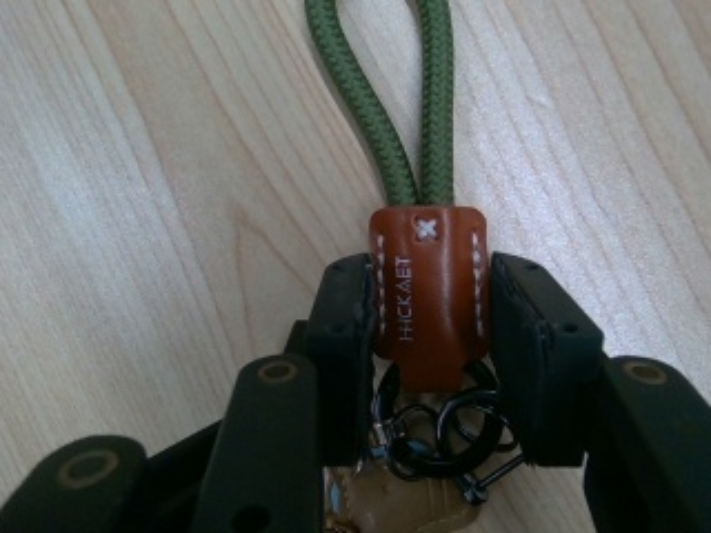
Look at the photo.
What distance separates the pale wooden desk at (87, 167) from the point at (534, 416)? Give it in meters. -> 0.114
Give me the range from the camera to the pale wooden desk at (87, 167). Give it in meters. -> 0.120
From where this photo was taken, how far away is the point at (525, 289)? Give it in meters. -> 0.079
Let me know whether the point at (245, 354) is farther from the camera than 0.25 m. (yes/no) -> no
